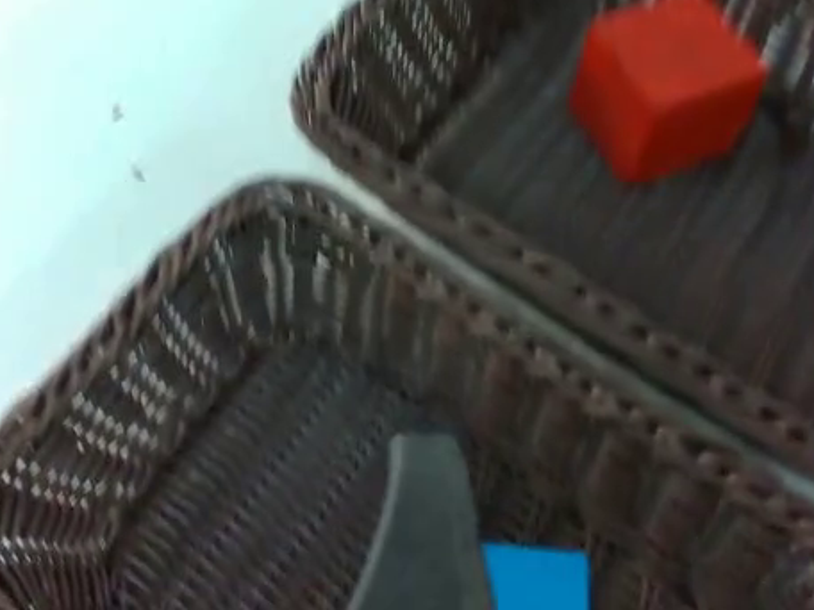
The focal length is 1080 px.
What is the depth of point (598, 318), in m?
0.371
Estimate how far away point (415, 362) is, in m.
0.414
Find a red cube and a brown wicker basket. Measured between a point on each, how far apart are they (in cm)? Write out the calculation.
Red cube: pixel (668, 79), depth ~ 41.2 cm
Brown wicker basket: pixel (716, 275), depth ~ 42.9 cm
Difference in the image plane ~ 7.9 cm
Depth difference = 42.9 - 41.2 = 1.7 cm
Total distance = sqrt(difference in the image plane**2 + depth difference**2) = sqrt(7.9**2 + 1.7**2) = 8.1 cm
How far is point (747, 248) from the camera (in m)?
0.433
